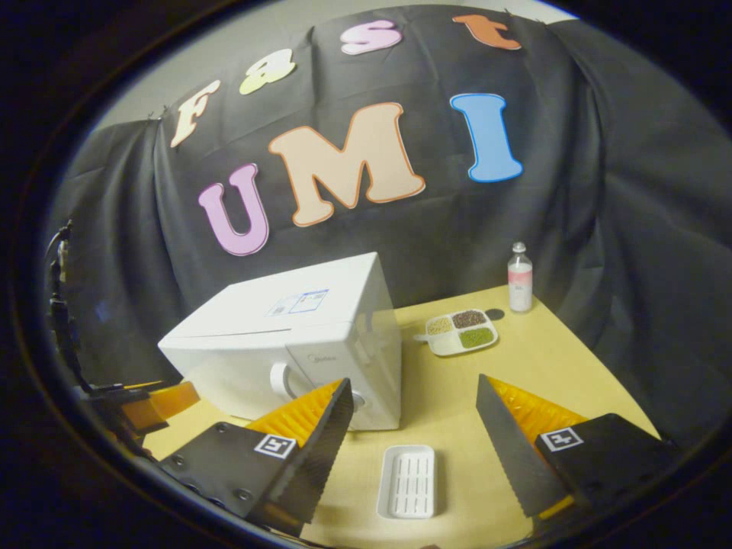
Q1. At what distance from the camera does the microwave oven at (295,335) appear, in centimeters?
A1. 26.4 centimeters

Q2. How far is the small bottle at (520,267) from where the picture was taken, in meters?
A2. 0.460 meters

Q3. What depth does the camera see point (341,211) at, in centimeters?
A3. 62.4 centimeters

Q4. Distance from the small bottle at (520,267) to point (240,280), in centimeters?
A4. 84.3 centimeters

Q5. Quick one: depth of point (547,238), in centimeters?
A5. 55.4 centimeters

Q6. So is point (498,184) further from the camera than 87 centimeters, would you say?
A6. no

